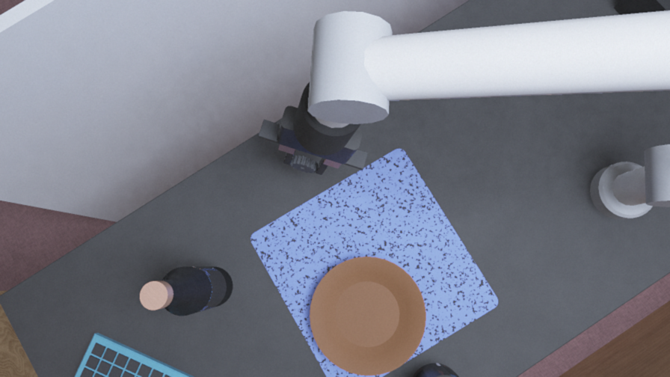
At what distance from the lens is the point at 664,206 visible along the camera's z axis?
0.645 m

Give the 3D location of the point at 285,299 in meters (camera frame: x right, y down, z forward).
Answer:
(-0.074, 0.166, 0.757)

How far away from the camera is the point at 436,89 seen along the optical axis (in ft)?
1.179

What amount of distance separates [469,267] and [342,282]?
190 millimetres

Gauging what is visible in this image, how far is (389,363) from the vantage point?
72.1cm

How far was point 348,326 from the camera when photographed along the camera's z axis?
0.744 m

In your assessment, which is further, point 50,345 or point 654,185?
point 50,345

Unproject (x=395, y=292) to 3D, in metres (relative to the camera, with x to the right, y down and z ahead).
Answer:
(0.089, 0.153, 0.747)

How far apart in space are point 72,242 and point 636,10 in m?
1.478

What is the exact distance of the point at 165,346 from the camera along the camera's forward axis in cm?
75.4

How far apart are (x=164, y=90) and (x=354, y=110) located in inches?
26.68

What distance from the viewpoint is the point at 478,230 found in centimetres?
76.3

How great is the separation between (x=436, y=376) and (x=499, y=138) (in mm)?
367

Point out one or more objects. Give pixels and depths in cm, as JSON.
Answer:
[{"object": "gear", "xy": [303, 164], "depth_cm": 67.8}, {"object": "plate", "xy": [368, 316], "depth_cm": 74.6}, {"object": "bottle", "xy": [188, 290], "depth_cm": 59.6}]

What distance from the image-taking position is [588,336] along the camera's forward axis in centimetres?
138.7

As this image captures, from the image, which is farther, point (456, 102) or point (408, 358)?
point (456, 102)

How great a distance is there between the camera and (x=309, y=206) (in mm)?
777

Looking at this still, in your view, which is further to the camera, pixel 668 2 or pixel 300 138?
pixel 668 2
